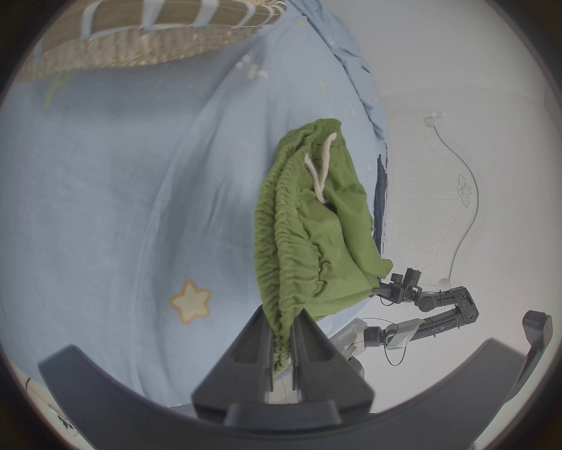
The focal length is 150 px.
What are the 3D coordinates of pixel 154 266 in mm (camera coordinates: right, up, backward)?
(-88, -29, -84)

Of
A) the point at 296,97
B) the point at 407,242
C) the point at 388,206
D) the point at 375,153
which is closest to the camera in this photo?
the point at 296,97

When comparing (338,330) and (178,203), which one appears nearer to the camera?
(178,203)

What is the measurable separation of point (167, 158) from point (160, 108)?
4.2 centimetres

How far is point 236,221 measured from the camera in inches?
5.25

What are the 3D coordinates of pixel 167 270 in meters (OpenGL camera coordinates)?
(-0.082, -0.033, -0.091)

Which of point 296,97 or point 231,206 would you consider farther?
point 296,97

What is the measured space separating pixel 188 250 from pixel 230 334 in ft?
0.317

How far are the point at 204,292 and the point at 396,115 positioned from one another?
1.783 meters

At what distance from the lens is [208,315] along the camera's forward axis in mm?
113

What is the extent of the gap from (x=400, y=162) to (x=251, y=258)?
128.3 cm

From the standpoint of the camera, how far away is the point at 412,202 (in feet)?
2.615

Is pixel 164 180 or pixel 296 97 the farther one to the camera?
pixel 296 97

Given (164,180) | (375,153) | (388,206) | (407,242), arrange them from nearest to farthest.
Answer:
(164,180), (375,153), (407,242), (388,206)

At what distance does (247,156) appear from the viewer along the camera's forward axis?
138 millimetres

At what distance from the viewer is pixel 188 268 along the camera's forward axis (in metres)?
0.103

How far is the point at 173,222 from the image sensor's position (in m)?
0.095

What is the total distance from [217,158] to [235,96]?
0.072m

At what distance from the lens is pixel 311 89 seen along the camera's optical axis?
0.717ft

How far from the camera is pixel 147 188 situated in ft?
0.262

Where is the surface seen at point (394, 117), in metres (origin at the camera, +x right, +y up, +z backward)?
(0.998, 0.944, -0.963)

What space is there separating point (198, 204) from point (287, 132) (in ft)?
0.471

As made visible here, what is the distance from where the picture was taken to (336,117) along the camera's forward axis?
0.297 meters
